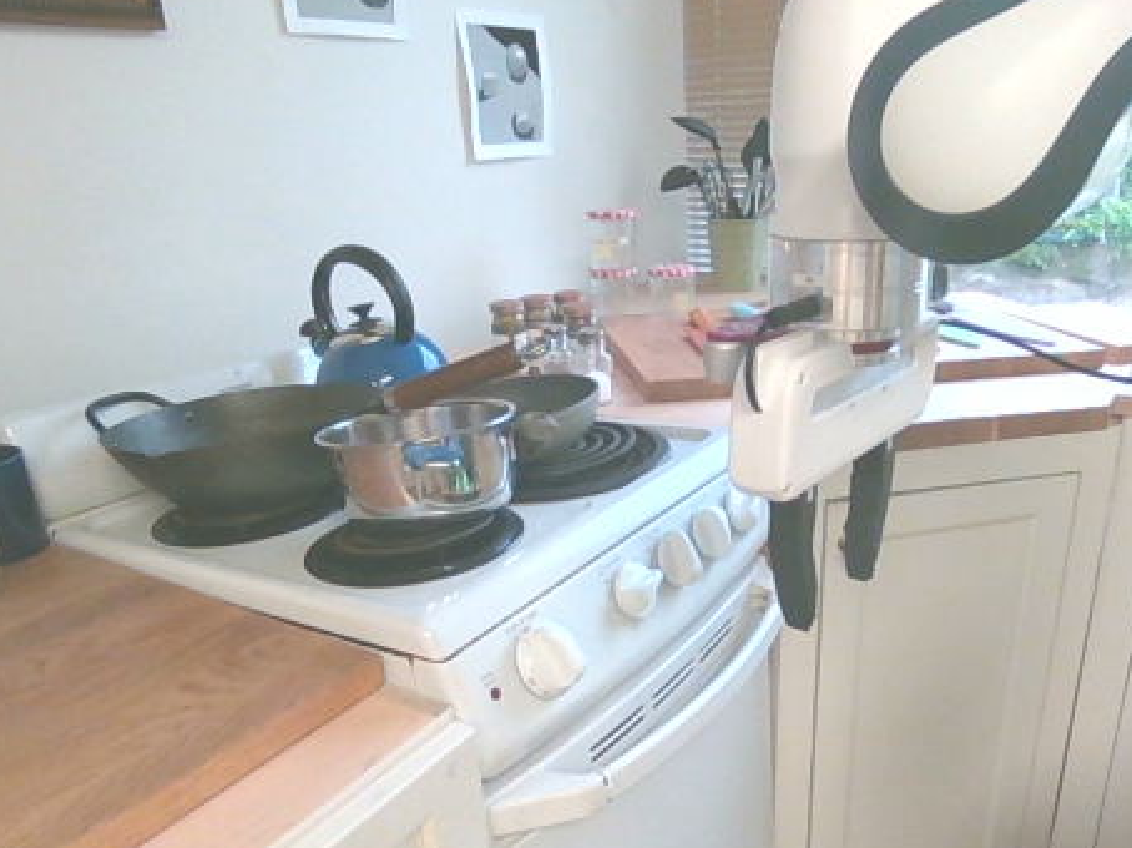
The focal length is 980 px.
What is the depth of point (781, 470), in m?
0.498
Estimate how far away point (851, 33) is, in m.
0.467
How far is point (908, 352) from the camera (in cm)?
60.3
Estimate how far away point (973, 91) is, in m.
0.369
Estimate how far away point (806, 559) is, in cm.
55.9
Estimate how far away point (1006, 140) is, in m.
0.370
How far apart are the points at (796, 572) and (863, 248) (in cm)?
18.4
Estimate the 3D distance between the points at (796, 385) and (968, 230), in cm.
11.8
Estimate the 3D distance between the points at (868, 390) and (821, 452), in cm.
6.1
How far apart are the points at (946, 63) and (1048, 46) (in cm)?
3.6
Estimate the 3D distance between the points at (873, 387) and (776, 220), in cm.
11.2
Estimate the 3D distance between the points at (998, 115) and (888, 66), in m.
0.053
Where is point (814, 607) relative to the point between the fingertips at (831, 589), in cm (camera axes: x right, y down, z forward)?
-2.0, 0.7, -4.3
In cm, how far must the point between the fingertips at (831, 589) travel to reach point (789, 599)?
5.1
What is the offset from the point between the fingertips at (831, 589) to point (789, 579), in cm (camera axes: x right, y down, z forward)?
-3.5, -0.9, -4.6
